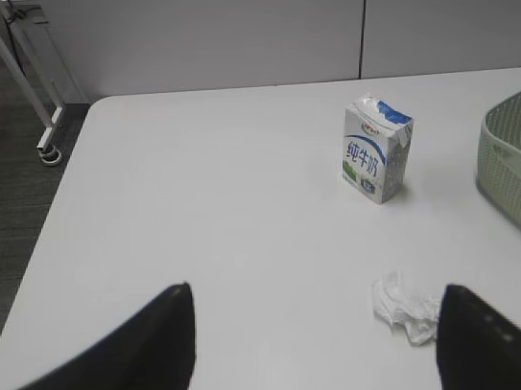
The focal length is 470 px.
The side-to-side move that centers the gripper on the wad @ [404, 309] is 80 mm to the right.
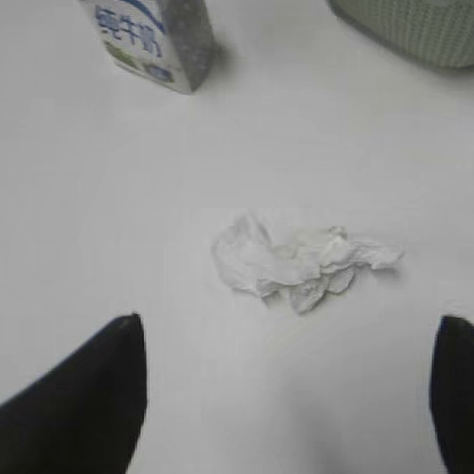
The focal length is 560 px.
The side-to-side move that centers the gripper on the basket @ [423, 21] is 78 mm to the right.
